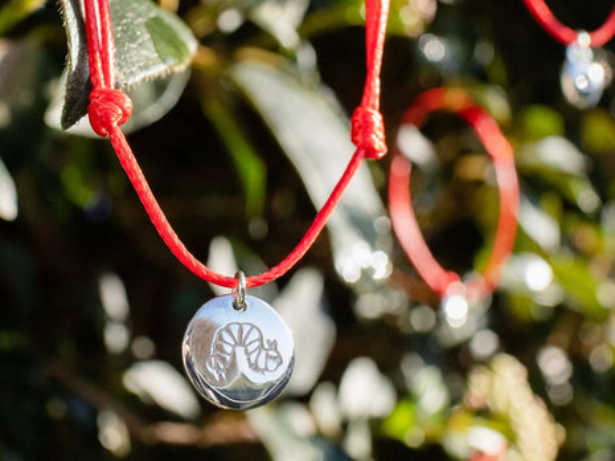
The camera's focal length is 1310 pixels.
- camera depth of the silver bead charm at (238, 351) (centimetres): 17.1
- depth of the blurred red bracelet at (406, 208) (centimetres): 35.5
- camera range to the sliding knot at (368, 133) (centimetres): 18.0
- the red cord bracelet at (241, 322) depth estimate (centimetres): 17.3
